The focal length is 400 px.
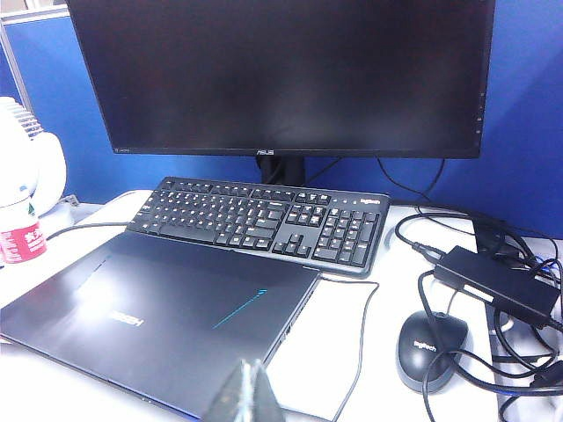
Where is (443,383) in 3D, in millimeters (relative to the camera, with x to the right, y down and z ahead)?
(143, 158, 365)

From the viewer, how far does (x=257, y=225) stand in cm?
63.6

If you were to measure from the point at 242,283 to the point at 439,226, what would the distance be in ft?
1.128

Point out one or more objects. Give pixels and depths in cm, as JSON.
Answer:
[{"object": "mouse", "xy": [428, 348], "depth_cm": 37.6}]

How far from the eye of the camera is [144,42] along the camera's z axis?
618mm

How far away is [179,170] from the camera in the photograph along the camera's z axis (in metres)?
0.874

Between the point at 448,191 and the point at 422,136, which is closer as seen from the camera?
the point at 422,136

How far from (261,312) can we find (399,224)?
0.954 ft

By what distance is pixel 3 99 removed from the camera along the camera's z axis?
0.765 meters

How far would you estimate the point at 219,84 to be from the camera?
0.609 metres

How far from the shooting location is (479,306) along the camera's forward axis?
0.473 meters

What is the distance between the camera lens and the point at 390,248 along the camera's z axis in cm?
60.3

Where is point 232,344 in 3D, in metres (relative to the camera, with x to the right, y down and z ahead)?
(-0.056, 0.141, 0.418)

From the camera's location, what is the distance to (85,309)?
49.2cm

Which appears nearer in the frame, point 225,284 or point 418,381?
point 418,381

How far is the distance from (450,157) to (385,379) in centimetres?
31.3

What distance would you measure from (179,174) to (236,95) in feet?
1.084
